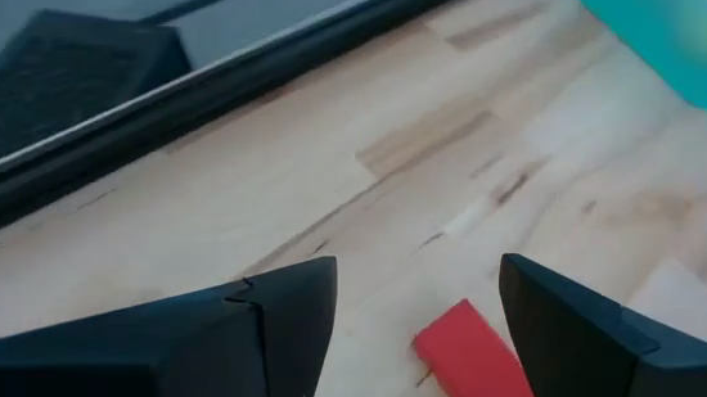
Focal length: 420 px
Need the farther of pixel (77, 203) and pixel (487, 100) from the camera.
pixel (487, 100)

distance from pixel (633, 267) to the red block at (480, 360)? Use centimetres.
approximately 10.4 centimetres

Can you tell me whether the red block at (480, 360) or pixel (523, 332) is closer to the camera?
pixel (523, 332)

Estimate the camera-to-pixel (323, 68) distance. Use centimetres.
approximately 28.3 centimetres

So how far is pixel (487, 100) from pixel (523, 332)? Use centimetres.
approximately 20.7 centimetres

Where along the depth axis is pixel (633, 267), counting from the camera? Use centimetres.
approximately 20.6 centimetres

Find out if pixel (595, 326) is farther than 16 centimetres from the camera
nope

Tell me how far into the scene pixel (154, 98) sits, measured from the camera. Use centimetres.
approximately 24.6 centimetres

